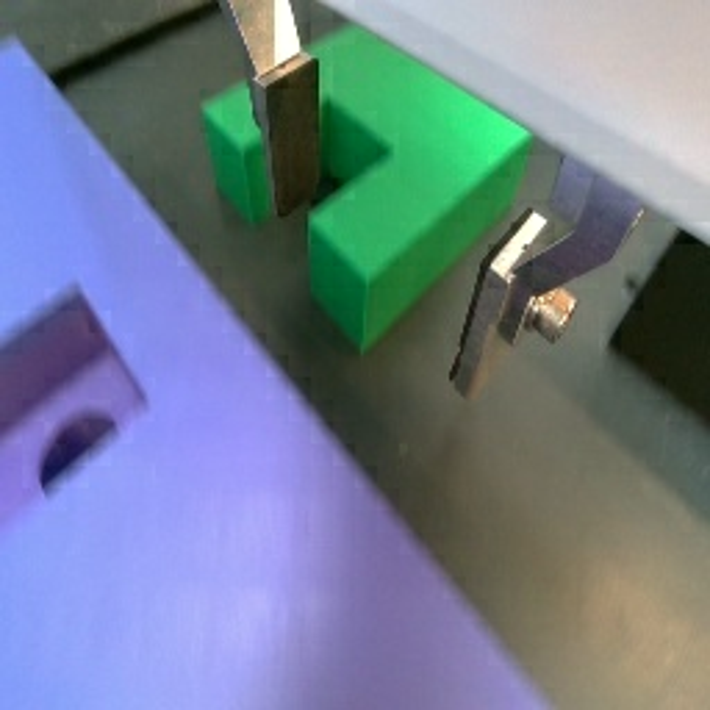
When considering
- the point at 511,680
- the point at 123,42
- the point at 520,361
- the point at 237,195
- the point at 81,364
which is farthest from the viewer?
the point at 123,42

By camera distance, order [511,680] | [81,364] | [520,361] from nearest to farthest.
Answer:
[511,680], [81,364], [520,361]

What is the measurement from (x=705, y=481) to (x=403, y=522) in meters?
0.103

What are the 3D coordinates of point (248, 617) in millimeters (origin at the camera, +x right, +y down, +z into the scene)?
(-16, 32, 72)

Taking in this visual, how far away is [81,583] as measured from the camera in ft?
0.242

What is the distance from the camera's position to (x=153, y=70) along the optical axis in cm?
24.7

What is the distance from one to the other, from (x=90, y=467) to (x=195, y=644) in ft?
0.112

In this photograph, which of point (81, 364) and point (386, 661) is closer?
point (386, 661)

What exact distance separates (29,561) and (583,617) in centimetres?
13.6

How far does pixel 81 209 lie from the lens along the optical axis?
4.50 inches

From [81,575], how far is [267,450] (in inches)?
1.39

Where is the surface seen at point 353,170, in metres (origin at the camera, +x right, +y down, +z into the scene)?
(0.003, -0.064, 0.196)

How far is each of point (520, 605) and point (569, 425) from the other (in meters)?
0.053

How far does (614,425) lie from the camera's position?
0.500 ft

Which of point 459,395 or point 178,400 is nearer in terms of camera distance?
point 178,400

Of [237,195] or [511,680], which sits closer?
[511,680]

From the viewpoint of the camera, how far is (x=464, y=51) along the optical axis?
0.072m

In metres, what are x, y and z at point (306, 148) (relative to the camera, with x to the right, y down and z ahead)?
(-0.015, -0.058, 0.159)

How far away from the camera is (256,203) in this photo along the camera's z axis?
0.187 meters

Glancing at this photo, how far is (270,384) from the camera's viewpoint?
3.63 inches

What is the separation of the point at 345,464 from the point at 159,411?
39 mm

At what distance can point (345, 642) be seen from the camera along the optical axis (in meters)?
0.071

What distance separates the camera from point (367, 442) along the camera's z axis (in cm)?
14.7
